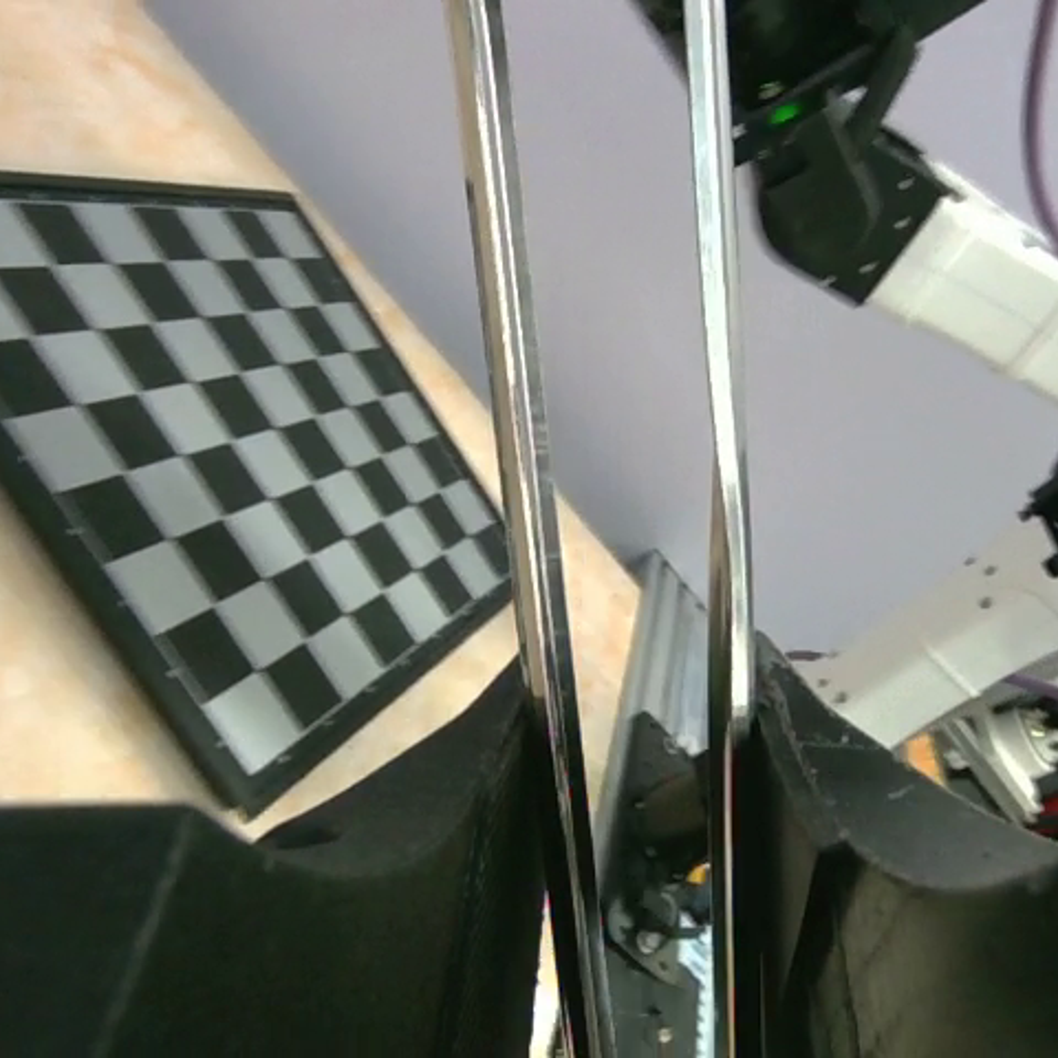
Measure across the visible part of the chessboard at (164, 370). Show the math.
True span: about 31.6 cm
Edges: (28, 174), (392, 700)
Span in pixels = sqrt((392 - 28)^2 + (700 - 174)^2) = 640 px
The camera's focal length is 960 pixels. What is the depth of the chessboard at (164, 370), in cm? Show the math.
Depth = focal length * true span / span in pixels = 960 * 31.6 / 640 = 47.4 cm
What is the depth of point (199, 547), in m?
0.439
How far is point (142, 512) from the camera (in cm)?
42.2
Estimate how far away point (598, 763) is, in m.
0.665
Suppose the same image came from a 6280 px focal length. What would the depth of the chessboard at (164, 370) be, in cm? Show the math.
Depth = focal length * true span / span in pixels = 6280 * 31.6 / 640 = 310.1 cm
